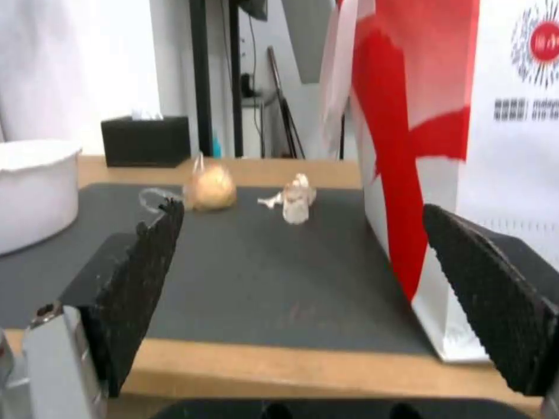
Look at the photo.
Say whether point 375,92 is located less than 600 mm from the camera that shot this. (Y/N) Y
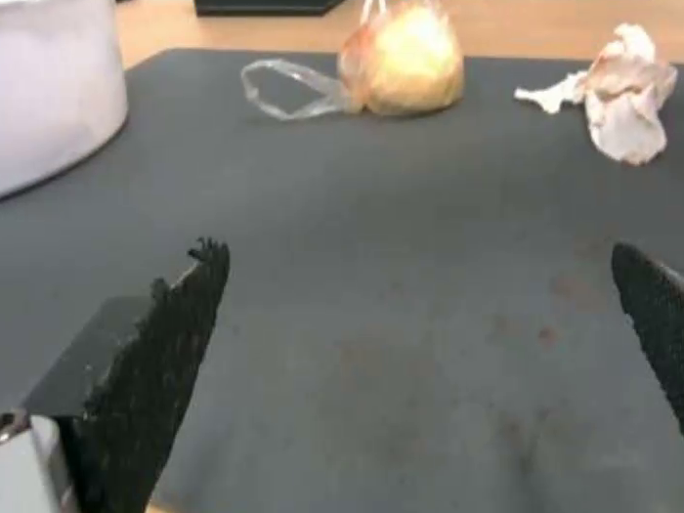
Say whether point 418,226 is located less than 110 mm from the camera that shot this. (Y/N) N
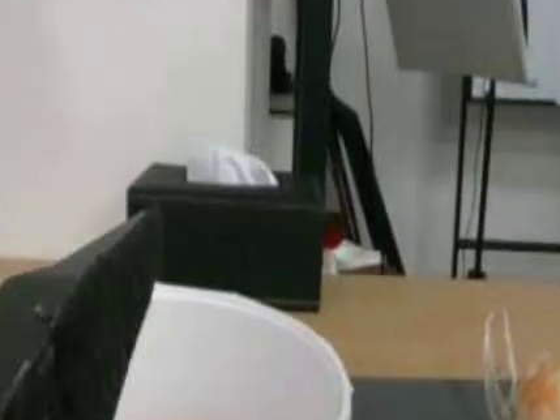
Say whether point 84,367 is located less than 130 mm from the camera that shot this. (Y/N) Y
